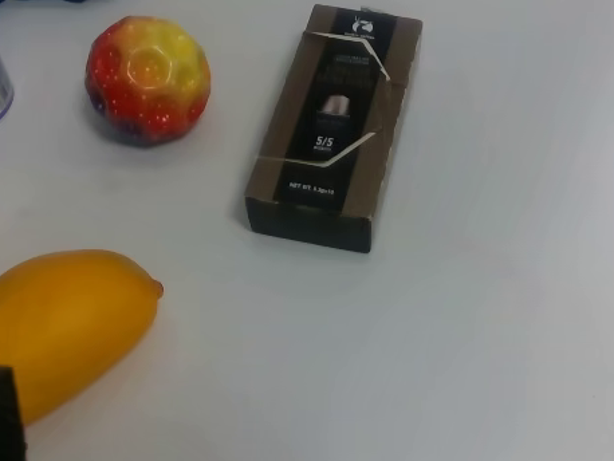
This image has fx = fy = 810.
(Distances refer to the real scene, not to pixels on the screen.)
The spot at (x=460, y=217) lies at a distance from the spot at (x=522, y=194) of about 1.6 inches.
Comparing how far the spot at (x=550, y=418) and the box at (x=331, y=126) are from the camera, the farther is the box at (x=331, y=126).
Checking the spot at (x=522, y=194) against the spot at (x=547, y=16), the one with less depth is the spot at (x=522, y=194).
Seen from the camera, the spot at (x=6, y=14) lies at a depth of 22.7 inches.
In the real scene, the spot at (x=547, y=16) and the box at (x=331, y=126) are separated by 8.1 inches, point to point.
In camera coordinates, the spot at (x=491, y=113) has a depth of 19.9 inches.
